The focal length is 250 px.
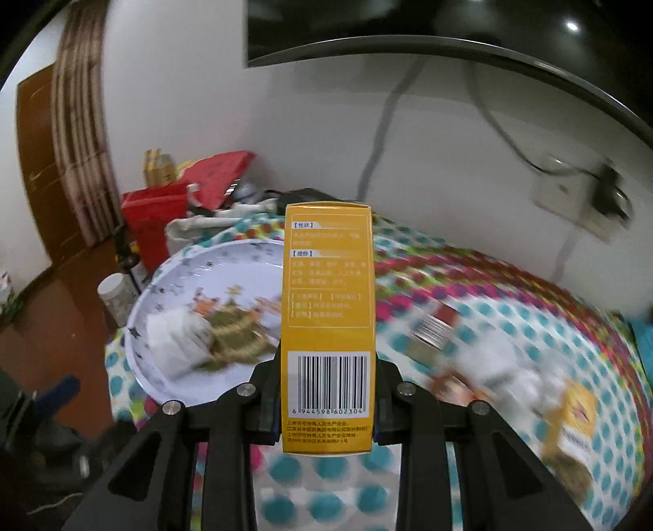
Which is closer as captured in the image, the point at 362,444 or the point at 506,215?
the point at 362,444

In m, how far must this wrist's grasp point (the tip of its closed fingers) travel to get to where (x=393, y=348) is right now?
0.131

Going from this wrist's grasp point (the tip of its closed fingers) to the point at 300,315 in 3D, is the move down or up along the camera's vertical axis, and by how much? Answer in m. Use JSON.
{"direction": "up", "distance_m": 0.024}

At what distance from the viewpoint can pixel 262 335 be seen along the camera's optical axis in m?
0.249

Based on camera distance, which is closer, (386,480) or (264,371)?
(264,371)

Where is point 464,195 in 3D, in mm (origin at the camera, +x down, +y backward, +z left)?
(-135, -352, -228)

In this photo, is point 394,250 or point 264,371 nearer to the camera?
point 264,371

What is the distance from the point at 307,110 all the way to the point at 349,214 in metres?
0.459

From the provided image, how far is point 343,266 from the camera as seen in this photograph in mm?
85

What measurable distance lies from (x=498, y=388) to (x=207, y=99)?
34.31 inches

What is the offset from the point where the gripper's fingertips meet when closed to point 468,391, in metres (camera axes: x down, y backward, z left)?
(0.050, -0.026, -0.108)

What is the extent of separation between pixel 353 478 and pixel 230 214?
1.437 ft

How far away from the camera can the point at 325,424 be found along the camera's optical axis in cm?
7.4

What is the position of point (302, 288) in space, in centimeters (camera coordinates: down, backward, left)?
(0.4, -8.4, 0.8)

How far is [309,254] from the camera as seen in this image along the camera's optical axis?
8.6cm

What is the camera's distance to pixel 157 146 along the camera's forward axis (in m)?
0.839

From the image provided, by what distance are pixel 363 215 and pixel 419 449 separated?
0.255 feet

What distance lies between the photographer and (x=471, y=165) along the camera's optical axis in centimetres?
31.9

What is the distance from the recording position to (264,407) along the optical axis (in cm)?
6.9

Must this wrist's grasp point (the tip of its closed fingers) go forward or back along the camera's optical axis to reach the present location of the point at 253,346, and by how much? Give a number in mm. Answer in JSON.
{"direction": "forward", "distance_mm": 108}

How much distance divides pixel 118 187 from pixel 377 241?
2.533m

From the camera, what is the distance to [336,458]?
0.154m

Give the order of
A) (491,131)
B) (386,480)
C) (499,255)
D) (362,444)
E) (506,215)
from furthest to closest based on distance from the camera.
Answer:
(499,255), (506,215), (491,131), (386,480), (362,444)

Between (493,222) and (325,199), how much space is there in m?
0.315

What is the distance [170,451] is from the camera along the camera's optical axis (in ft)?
0.146

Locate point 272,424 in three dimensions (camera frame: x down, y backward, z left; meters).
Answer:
(0.043, -0.064, 0.016)

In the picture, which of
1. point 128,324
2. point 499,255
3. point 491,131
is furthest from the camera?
point 499,255
